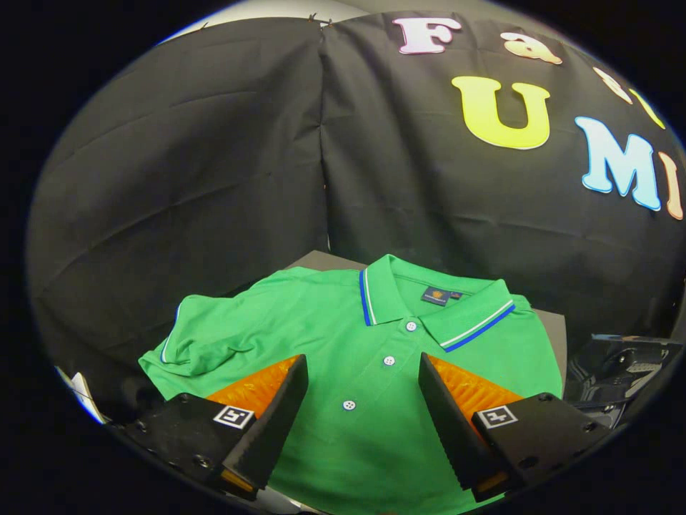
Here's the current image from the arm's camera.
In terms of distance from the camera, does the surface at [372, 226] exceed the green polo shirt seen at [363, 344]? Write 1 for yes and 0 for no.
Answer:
1
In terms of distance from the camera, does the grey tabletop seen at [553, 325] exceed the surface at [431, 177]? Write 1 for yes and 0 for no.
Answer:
0
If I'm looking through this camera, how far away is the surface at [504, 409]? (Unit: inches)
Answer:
2.1
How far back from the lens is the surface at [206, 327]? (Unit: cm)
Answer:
21.9
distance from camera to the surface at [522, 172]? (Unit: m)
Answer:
0.513
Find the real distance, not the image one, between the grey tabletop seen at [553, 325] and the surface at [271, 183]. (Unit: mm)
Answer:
773
